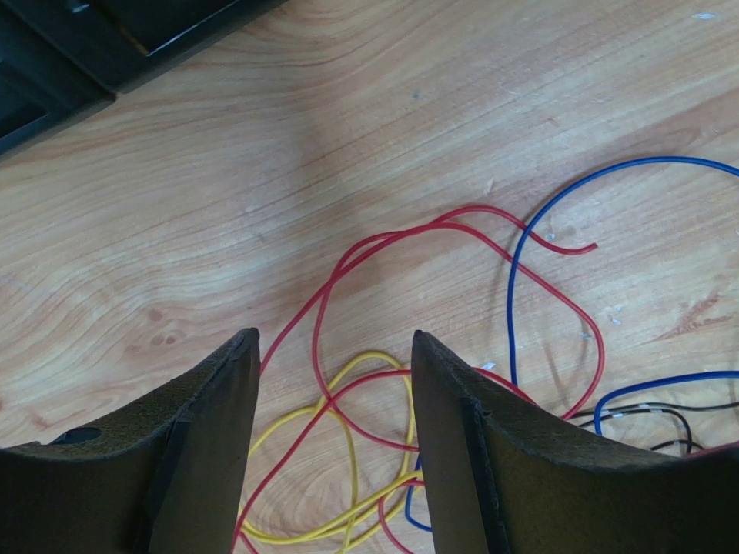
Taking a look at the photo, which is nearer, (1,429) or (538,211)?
(538,211)

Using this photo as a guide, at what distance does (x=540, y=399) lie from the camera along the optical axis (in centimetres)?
19.4

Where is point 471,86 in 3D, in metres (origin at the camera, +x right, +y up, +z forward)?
(0.031, 0.059, 0.158)

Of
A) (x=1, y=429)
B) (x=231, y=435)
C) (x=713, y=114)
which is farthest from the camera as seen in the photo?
(x=1, y=429)

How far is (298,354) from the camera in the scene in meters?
0.190

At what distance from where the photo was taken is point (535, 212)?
170mm

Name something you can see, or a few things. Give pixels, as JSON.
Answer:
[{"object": "blue cable", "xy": [513, 288]}]

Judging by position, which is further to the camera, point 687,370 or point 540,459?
point 687,370

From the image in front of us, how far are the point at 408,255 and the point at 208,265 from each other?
72 millimetres

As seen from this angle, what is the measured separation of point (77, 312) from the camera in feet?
0.612

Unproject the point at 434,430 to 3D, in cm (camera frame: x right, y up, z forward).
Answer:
(1.4, -3.5, 11.3)

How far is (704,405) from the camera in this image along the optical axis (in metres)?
0.193

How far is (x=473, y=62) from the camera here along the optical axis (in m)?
0.155

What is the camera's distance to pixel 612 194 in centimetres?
16.8

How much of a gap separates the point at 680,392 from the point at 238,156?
0.594 ft

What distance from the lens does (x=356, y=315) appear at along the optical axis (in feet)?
0.604

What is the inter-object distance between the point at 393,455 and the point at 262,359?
0.067 metres

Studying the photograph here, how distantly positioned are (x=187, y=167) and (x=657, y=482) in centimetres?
16.2
